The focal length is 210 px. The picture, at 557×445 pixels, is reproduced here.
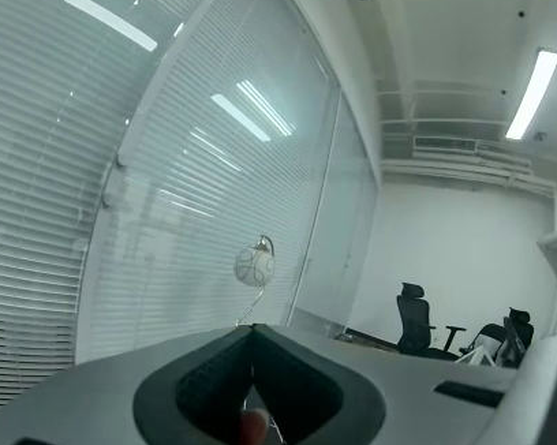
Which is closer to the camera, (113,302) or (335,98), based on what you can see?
(113,302)

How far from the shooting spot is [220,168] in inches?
25.86

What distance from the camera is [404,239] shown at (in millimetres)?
2849

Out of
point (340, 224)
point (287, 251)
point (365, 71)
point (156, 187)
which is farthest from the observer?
point (365, 71)

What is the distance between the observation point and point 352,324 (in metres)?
2.84

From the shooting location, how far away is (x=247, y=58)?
0.67 meters

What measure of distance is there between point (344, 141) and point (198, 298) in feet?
5.05

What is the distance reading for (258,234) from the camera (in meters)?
0.87

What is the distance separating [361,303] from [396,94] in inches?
116.07

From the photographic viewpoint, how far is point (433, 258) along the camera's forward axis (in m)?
2.65

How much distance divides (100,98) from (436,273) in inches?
143.54

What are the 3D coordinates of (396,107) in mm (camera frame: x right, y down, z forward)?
(1696, -1603, 2519)

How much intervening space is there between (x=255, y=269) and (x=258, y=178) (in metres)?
0.40

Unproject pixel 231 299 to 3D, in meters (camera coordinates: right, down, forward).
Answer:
(-0.185, 0.312, 0.784)

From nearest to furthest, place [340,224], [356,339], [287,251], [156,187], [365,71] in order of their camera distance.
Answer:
1. [156,187]
2. [287,251]
3. [340,224]
4. [365,71]
5. [356,339]

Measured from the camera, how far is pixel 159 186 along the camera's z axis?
49.1 cm

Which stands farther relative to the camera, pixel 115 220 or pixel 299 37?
pixel 299 37

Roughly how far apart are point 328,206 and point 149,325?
4.162ft

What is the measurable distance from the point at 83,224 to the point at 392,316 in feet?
11.19

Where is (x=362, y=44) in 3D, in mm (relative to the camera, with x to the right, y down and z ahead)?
(1011, -2011, 1853)

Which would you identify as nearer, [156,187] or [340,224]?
[156,187]

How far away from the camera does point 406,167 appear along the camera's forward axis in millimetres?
2783

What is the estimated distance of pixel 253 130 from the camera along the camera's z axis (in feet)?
2.48
